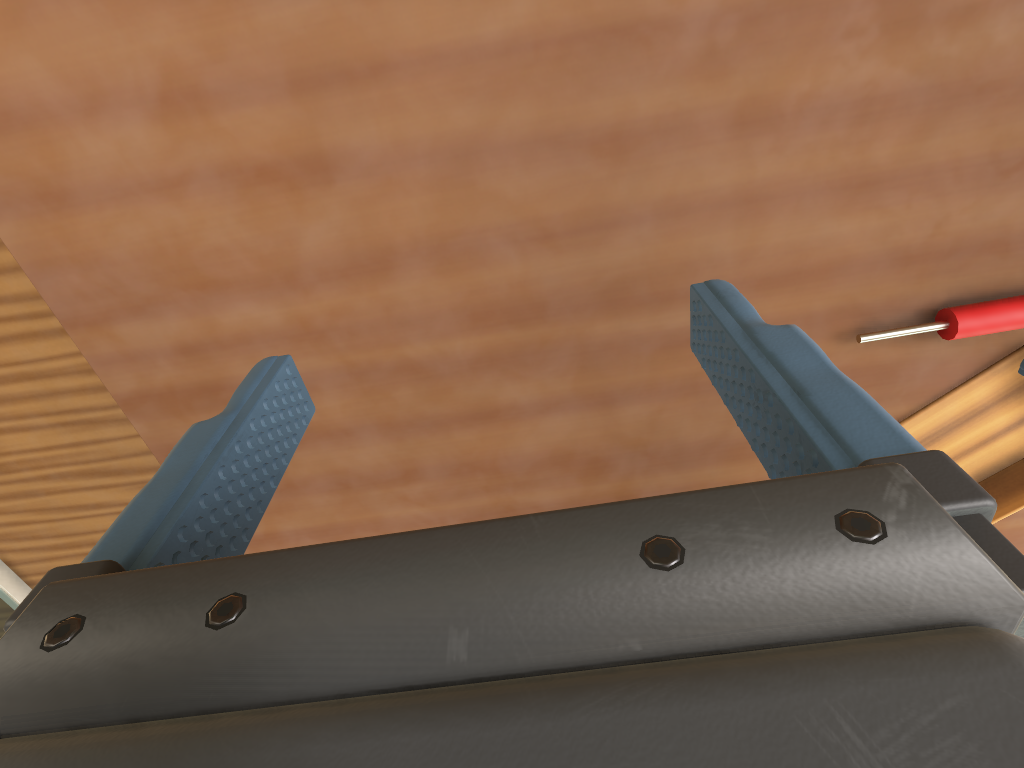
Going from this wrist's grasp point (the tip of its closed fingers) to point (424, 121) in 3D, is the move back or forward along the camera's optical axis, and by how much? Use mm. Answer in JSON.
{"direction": "forward", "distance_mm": 148}

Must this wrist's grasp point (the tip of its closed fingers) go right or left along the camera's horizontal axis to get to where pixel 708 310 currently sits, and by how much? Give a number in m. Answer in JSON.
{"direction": "right", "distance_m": 0.053}

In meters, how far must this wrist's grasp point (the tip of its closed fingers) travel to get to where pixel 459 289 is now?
0.212

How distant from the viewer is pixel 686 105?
0.298 m

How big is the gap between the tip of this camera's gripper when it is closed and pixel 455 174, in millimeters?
201

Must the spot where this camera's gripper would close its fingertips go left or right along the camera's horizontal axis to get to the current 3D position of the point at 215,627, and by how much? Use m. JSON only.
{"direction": "left", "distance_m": 0.028}

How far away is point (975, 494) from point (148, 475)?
1704 millimetres

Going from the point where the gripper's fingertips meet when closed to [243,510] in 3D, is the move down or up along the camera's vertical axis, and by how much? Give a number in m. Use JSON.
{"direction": "down", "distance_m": 0.037}

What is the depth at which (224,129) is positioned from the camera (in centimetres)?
30.1

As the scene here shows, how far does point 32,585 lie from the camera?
5.408 feet

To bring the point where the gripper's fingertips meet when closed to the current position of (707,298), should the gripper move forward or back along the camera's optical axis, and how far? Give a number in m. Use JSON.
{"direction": "back", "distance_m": 0.019}

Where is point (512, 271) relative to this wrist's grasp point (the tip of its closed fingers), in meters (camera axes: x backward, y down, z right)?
(-0.197, -0.064, 0.006)

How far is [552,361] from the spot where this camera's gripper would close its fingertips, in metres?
0.236

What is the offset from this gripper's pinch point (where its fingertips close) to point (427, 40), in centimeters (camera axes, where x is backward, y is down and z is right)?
(-12.8, -17.0, -3.8)

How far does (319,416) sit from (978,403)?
500 mm

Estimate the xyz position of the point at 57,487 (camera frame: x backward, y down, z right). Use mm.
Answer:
(-1434, 276, -1214)

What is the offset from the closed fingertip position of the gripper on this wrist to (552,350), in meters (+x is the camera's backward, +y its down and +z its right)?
(-0.229, -0.014, 0.035)

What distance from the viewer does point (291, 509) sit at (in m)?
0.461

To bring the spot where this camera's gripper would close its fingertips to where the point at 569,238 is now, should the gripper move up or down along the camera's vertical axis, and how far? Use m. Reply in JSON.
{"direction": "up", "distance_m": 0.082}

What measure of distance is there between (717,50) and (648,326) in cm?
16.3
